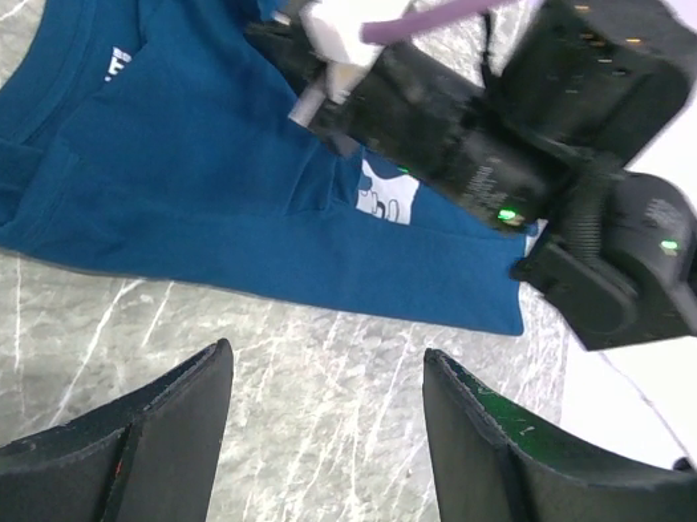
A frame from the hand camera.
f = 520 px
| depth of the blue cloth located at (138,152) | 32 cm |
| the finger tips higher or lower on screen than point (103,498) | higher |
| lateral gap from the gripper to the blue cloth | 13 cm to the left |
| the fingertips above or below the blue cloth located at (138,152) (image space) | below |
